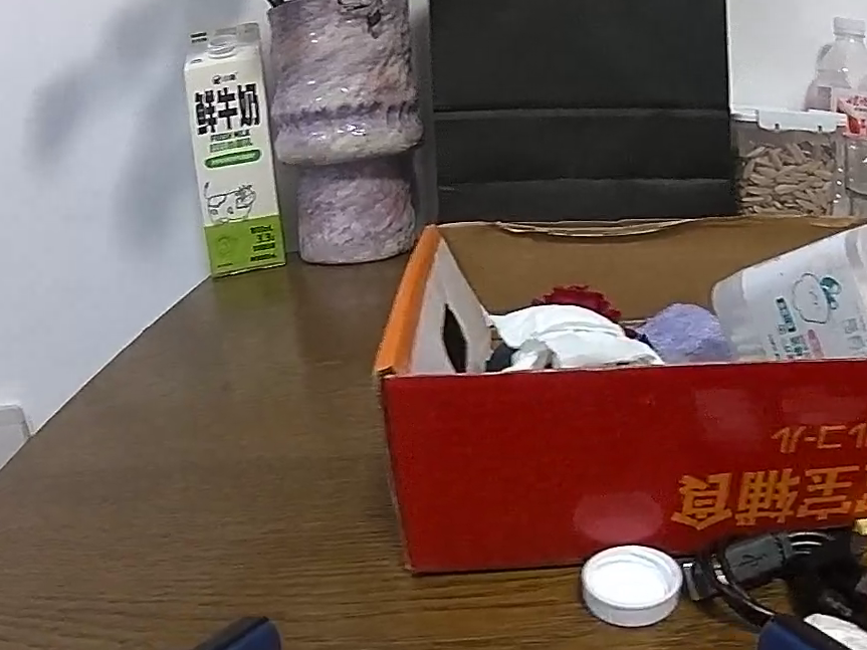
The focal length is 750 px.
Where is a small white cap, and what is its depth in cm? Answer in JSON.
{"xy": [630, 584], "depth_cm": 22.6}
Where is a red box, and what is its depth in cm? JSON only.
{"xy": [779, 458], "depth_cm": 22.9}
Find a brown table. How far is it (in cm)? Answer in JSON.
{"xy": [126, 488], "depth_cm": 31.3}
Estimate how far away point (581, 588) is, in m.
0.232
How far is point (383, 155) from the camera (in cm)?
60.9
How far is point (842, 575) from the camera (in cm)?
21.5
